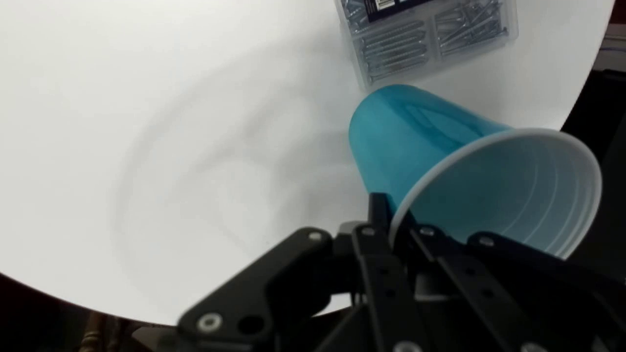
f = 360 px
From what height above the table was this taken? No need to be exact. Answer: It's 11 inches up.
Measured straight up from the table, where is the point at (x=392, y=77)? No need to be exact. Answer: Its height is 0 inches.
